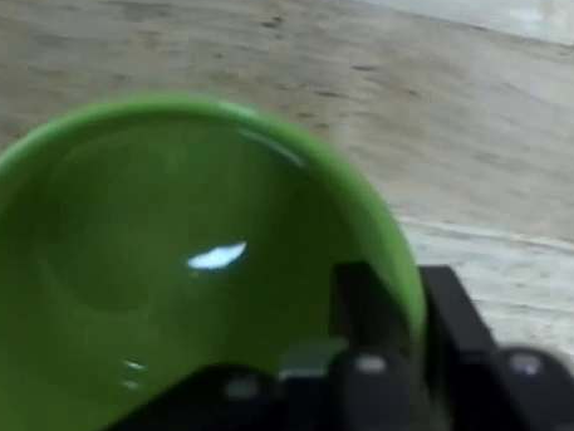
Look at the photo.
**The spot at pixel [324, 368] and the lime-green mug at [142, 300]: which of them is farther from the lens?**
The lime-green mug at [142, 300] is deeper.

**Is it the spot at pixel [194, 83] or the spot at pixel [338, 347] that's closer to the camera?**
That would be the spot at pixel [338, 347].

**Give me the range from the camera to the spot at pixel [103, 343]. A rough figure will do.**
It's about 0.23 metres away.

**how far away is the spot at pixel [131, 349] from the camera in this shot
A rough figure will do.**
It's roughly 0.24 metres from the lens.

**Estimate how far from the lens the spot at pixel [54, 230] is. A rough figure will do.**
I'd say 0.23 metres.

**Please tell me the depth of the spot at pixel [549, 121] as seen from the camera. A rough figure will do.**
0.25 metres.

**How far are the spot at pixel [103, 343] and the spot at pixel [194, 83] from each other? A rough figure will do.**
Best guess: 0.07 metres.

